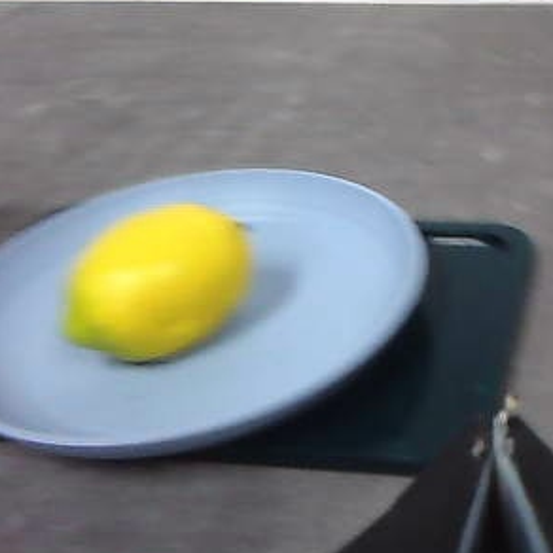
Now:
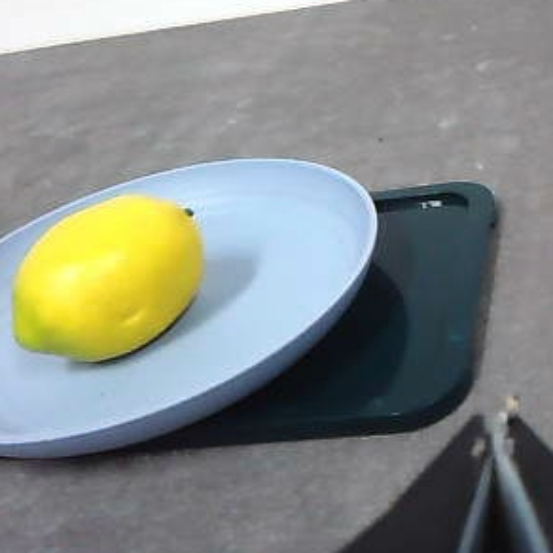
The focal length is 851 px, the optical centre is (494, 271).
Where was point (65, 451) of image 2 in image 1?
[101, 452]
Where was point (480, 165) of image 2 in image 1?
[521, 207]
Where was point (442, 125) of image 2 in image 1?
[488, 157]
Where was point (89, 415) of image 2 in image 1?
[124, 413]
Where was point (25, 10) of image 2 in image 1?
out of view
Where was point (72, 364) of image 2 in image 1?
[111, 360]
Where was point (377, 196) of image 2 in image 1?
[421, 226]
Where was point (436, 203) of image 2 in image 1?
[477, 243]
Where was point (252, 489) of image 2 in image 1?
[273, 513]
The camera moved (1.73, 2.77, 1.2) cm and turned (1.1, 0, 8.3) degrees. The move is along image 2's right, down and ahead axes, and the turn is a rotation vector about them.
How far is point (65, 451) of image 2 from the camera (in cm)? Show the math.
Same point in image 1: (101, 452)
Lens distortion: small
Corrected for the turn = (101, 452) rotated by (-1.1, 0, -8.3) degrees = (131, 524)
Disparity in y = 524 - 451 = 73 px
Pixels from centre = 524 - 271 = 253 px
Depth = (focal length * move down - pixels from centre * move ahead) / disparity = (851 * 2.77 - 253 * 1.2) / 73 = (2357.27 - 303.6) / 73 = 2053.67 / 73 = 28.1 cm
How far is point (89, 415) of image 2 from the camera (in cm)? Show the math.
Same point in image 1: (124, 413)
Lens distortion: small
Corrected for the turn = (124, 413) rotated by (-1.1, 0, -8.3) degrees = (148, 482)
Disparity in y = 482 - 415 = 67 px
Pixels from centre = 482 - 271 = 211 px
Depth = (focal length * move down - pixels from centre * move ahead) / disparity = (851 * 2.77 - 211 * 1.2) / 67 = (2357.27 - 253.2) / 67 = 2104.07 / 67 = 31.4 cm
